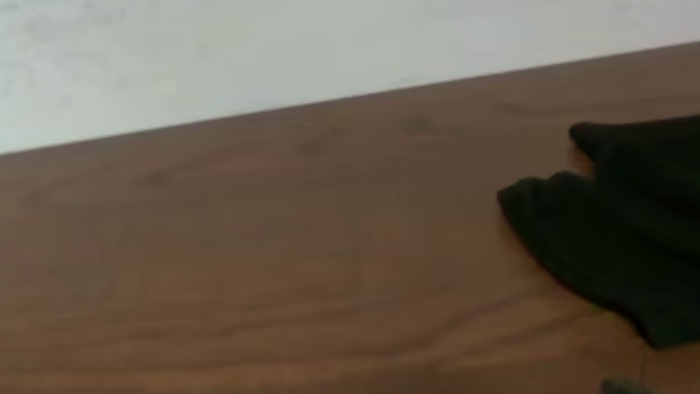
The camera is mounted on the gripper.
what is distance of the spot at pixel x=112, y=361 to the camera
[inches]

13.6

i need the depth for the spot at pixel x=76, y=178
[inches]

21.4

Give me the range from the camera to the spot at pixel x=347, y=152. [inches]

20.5

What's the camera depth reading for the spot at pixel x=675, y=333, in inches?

12.5

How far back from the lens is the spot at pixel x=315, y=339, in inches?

13.6

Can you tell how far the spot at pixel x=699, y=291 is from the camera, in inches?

13.0

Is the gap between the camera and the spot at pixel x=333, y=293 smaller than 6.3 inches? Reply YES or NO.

NO

